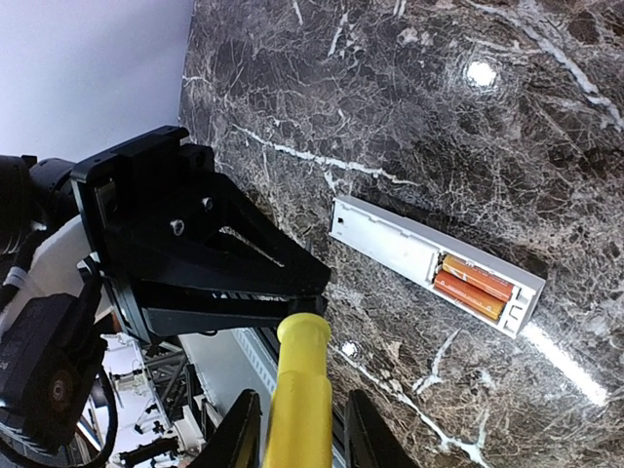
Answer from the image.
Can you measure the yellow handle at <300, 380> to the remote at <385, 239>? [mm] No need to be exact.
130
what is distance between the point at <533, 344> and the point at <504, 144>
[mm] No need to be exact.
112
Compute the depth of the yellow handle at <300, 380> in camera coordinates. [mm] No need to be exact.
91
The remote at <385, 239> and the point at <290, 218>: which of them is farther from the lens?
point at <290, 218>
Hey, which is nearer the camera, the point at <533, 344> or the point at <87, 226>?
point at <87, 226>
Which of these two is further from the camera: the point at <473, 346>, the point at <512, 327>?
point at <473, 346>
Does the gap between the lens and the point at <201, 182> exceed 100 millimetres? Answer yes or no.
Yes
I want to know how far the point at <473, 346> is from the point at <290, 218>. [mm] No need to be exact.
208
